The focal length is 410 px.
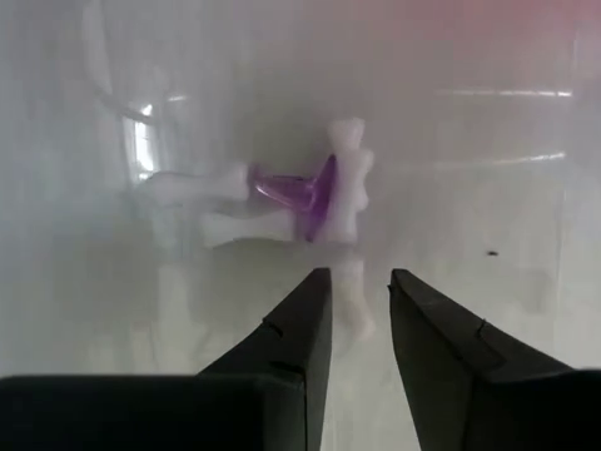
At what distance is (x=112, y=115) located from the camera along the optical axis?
0.341 ft

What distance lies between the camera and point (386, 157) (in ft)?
0.379

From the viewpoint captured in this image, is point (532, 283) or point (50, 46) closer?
point (50, 46)

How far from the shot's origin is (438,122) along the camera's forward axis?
0.116 m

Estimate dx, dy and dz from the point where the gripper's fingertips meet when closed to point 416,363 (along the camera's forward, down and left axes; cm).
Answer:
(-2.4, 1.1, -0.6)

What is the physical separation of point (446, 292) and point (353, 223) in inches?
1.55

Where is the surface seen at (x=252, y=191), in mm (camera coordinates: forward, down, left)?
(111, -9, 13)

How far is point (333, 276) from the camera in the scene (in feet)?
0.393

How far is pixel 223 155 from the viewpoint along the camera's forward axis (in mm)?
109

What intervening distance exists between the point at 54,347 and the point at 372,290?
0.289ft

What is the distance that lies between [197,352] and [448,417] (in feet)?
0.242

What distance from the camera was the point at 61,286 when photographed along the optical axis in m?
0.110

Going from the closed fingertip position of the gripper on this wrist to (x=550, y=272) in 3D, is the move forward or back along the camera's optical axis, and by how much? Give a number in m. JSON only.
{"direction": "forward", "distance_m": 0.023}

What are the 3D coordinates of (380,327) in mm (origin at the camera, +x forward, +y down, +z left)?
(125, 32, -25)

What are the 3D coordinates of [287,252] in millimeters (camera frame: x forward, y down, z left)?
(117, 8, 3)

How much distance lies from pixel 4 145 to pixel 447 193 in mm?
117

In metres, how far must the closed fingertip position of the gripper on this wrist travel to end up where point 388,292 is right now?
0.018

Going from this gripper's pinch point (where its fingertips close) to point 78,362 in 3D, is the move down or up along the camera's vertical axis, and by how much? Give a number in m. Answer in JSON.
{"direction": "down", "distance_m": 0.019}

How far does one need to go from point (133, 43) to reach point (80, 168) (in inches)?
1.31

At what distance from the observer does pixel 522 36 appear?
0.115m

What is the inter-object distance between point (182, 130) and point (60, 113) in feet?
0.092

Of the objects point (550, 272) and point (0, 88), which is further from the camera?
point (550, 272)

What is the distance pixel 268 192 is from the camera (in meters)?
0.111

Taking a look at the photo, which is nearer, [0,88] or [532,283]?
[0,88]

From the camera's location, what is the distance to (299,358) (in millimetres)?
63
